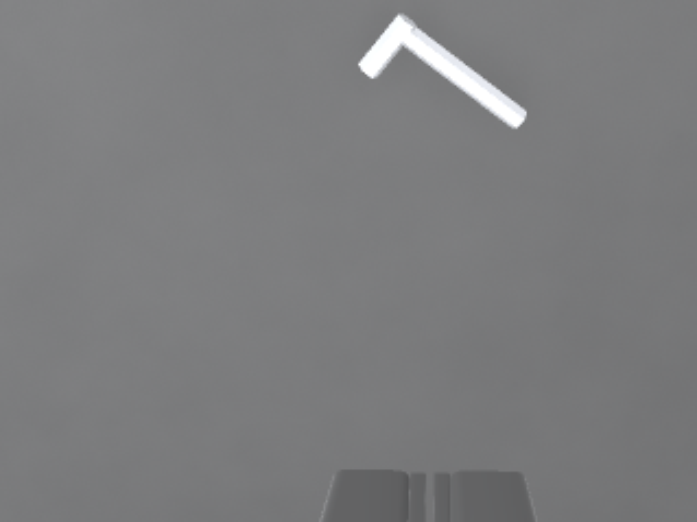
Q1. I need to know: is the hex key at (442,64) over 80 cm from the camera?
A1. No.

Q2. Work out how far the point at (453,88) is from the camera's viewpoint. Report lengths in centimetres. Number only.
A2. 37.5

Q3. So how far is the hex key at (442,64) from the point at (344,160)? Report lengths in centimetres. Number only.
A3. 4.3

